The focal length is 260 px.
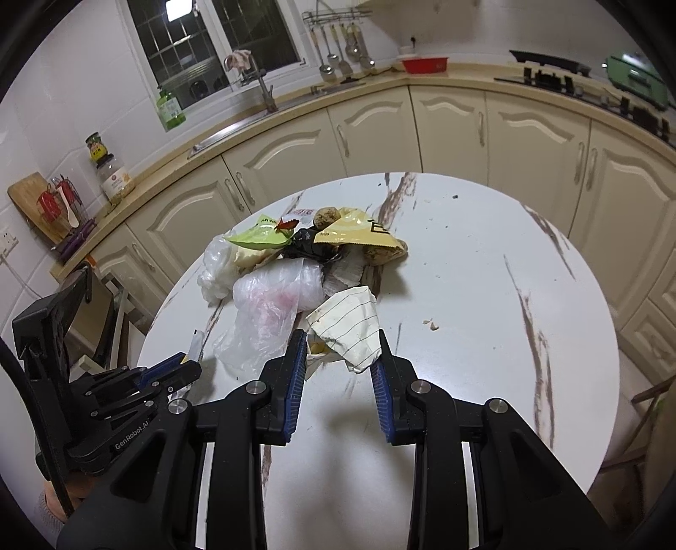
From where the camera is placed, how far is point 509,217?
26.6 cm

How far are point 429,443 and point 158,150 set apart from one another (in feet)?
5.08

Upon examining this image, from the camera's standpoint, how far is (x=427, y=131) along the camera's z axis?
102.3 cm

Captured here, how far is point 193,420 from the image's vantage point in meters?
0.06

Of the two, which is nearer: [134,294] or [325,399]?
[325,399]

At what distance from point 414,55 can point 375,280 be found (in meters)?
1.74

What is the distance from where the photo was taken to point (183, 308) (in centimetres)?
32.3

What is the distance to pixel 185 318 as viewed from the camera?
0.31m

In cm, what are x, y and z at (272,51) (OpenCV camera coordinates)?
(-37.2, -129.9, 109.0)

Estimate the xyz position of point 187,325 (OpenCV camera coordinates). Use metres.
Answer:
(-0.190, 0.068, 0.294)

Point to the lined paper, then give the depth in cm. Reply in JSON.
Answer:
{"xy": [347, 326], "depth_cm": 11.1}

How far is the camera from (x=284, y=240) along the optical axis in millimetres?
245

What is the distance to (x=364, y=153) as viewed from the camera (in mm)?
1039

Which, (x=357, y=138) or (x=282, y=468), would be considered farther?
(x=357, y=138)

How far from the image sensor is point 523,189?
0.76 m

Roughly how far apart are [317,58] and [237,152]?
3.137 ft

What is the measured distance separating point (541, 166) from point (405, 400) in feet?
3.15

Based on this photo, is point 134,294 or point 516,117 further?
point 134,294
